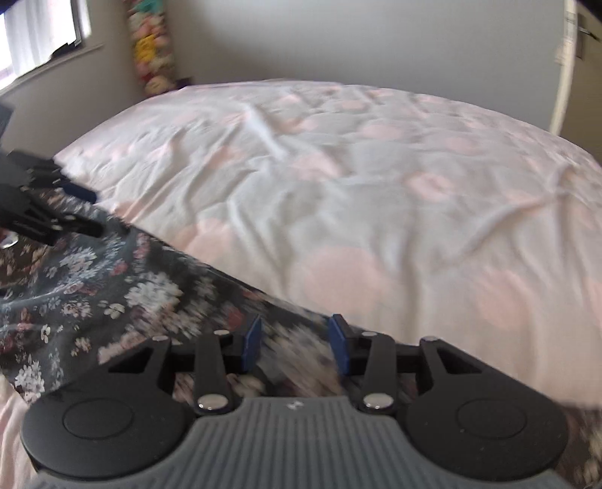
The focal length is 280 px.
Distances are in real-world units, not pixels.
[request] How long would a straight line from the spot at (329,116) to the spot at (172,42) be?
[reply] approximately 181.7 centimetres
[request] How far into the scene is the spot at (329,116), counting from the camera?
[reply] approximately 53.0 centimetres
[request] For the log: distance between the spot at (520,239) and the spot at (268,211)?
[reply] approximately 29.5 centimetres
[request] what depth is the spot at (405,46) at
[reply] approximately 110.4 centimetres
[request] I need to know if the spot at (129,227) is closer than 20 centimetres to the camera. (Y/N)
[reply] N
